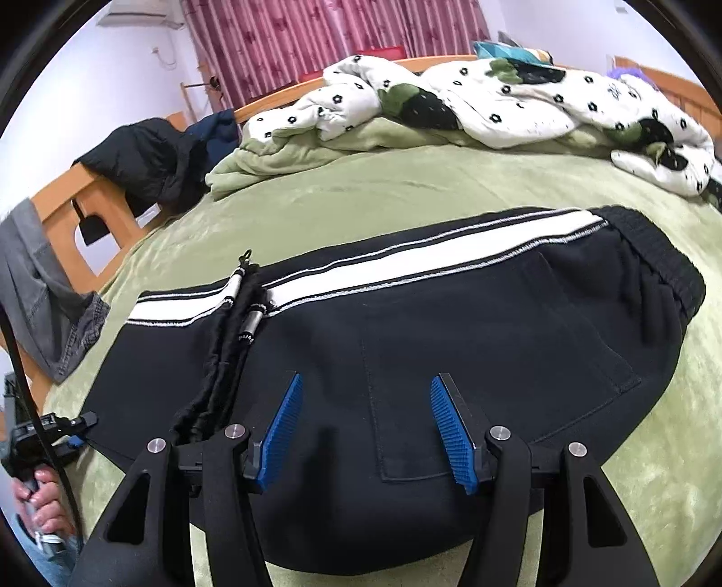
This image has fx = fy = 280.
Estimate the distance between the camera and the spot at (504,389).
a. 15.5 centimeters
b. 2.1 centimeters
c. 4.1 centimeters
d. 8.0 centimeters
a. 15.5 centimeters
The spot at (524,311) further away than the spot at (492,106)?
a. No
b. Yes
a. No
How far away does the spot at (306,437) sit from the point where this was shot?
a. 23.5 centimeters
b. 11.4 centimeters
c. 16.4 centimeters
c. 16.4 centimeters
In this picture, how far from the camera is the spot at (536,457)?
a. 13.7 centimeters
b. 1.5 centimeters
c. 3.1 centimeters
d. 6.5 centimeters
d. 6.5 centimeters
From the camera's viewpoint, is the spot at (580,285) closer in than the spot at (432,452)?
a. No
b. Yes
a. No
